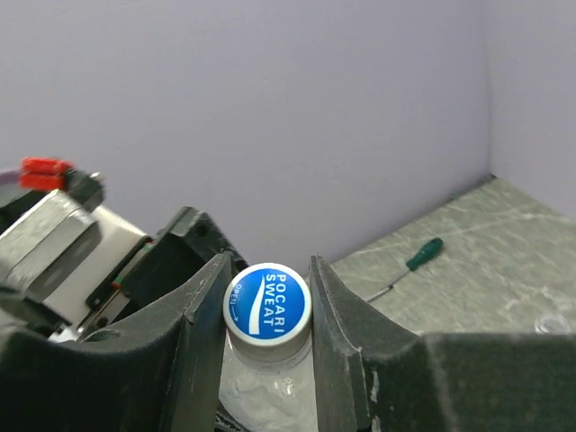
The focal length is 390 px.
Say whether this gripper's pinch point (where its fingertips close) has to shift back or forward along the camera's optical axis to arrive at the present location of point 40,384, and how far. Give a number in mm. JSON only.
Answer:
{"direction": "back", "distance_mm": 108}

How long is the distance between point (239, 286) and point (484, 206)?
0.827m

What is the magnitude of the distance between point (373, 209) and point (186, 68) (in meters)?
0.476

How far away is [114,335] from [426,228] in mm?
836

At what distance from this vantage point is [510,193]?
830 millimetres

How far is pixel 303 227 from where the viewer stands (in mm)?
823

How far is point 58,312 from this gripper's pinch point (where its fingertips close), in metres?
0.133

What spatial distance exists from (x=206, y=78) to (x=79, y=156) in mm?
240

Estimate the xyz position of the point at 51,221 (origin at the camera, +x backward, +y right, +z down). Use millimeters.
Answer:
(-176, -107, 3)

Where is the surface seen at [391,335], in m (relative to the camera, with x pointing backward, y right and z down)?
(-0.075, 0.020, 0.023)

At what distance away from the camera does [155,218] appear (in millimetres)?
711

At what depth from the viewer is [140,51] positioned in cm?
58.0

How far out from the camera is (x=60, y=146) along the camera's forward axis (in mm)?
608

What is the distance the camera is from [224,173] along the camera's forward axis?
71.0 centimetres

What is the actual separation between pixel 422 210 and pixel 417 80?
11.79 inches

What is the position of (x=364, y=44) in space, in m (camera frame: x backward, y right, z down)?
(-0.674, 0.133, -0.297)

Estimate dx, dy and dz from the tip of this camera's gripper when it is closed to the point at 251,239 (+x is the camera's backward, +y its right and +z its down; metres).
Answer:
(-0.651, -0.068, 0.031)

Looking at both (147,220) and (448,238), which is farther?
(448,238)

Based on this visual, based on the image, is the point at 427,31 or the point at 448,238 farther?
the point at 448,238

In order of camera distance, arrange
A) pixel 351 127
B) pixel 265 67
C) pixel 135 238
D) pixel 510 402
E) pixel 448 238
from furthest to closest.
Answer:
pixel 448 238 → pixel 351 127 → pixel 265 67 → pixel 135 238 → pixel 510 402

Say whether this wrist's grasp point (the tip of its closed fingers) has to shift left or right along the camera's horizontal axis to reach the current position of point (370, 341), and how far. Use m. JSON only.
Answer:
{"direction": "right", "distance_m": 0.022}

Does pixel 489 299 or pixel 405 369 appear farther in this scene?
pixel 489 299

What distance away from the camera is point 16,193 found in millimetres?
221

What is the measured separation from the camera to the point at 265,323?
119mm

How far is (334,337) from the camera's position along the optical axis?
0.241 ft

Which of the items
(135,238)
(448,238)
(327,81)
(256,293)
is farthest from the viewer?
(448,238)

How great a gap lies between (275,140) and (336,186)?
16.7 cm
